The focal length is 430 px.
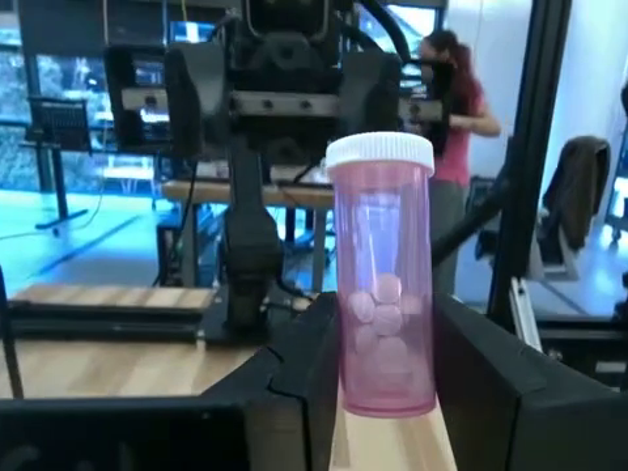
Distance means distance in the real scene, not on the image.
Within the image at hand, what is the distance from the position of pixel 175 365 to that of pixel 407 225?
1.661 feet

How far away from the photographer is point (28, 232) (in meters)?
3.616

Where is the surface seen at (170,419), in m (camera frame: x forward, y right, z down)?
(0.036, -0.012, 0.015)

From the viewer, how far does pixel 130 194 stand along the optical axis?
4.198 metres

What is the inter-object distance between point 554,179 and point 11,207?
4.638m

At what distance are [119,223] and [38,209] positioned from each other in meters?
0.777

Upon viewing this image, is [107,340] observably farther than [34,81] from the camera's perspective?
No

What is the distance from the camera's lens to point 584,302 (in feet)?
8.847

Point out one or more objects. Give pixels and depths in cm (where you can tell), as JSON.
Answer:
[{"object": "pink medicine bottle", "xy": [380, 283], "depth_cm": 9.4}, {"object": "person", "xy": [459, 147]}]

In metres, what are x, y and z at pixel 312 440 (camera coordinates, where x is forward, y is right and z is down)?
(0.065, 0.000, 0.032)

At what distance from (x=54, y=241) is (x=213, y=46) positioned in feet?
12.483

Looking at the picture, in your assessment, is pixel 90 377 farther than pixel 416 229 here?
Yes

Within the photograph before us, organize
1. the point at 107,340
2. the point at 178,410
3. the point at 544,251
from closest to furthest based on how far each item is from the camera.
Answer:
the point at 178,410, the point at 107,340, the point at 544,251

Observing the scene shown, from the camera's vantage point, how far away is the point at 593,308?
260.8 cm

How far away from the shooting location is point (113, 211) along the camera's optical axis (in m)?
4.258

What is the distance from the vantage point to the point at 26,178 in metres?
4.206

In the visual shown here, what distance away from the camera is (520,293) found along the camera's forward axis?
56.6cm

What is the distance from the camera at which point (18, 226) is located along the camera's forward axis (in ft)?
11.994
